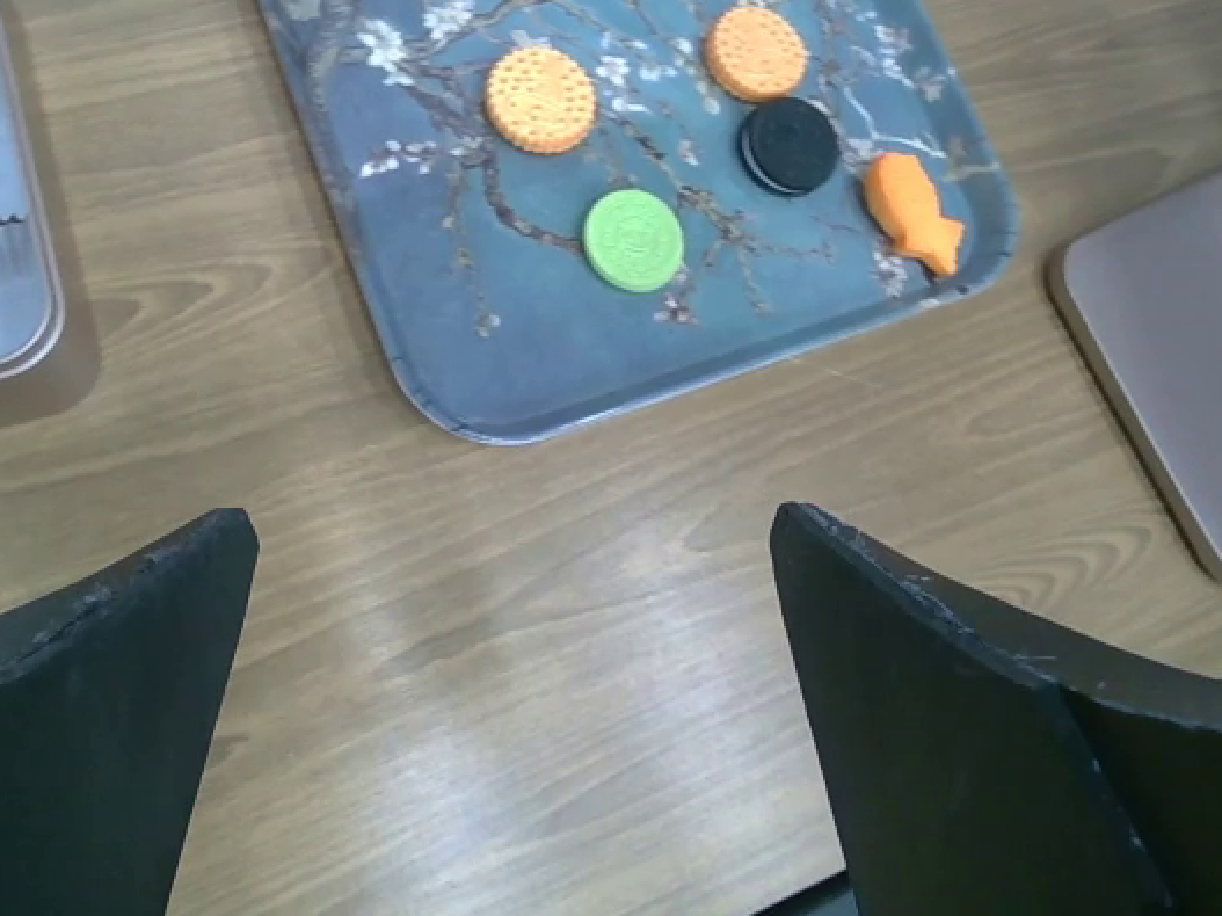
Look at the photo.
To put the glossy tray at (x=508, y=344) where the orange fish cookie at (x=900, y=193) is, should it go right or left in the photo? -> right
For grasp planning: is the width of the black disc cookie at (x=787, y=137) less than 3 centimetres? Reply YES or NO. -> NO
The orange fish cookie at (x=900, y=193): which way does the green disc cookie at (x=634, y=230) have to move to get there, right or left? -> right
